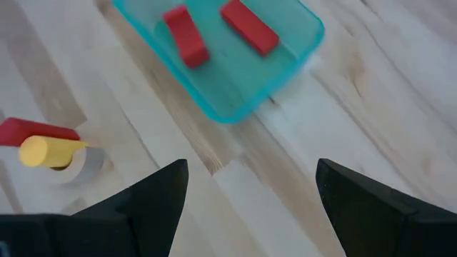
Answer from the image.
Question: If the picture loses rows of pixels from its bottom, does the red block seen at column 250, row 27 outlast the red bar seen at column 18, row 128?
Answer: yes

Question: Starting your eye at the red block seen at column 250, row 27 in the image and moving it to the yellow cylinder seen at column 45, row 150, does your gaze move right or left?
Answer: left

Question: For someone behind the camera facing the same way, is the yellow cylinder seen at column 45, row 150 on their right-hand side?
Answer: no

Question: To tow the red bar seen at column 18, row 128 toward the nearer side edge of the picture, do you pull it left?
Answer: yes

Question: Which way does the red block seen at column 250, row 27 slide in the picture if it's pulled toward the red bar seen at column 18, row 128, left or right?
Answer: left

